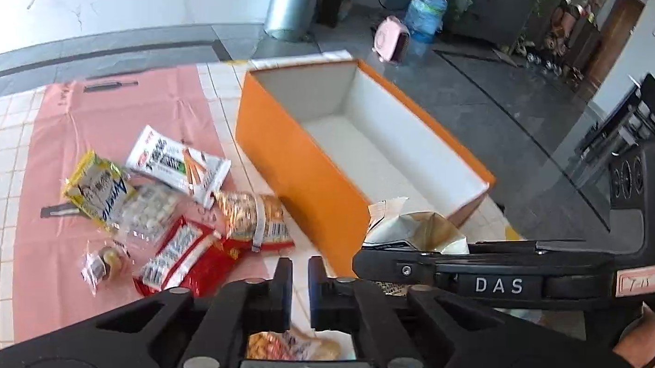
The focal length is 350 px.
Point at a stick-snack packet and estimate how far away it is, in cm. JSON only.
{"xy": [177, 165], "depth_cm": 40.4}
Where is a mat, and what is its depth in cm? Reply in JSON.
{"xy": [52, 133], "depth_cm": 40.5}
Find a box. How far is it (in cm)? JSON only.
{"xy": [303, 169], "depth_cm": 37.9}
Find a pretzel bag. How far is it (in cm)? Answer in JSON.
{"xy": [256, 216], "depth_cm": 35.3}
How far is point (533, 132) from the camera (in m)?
1.867
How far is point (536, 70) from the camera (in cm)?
312.9
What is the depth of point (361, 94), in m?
0.556
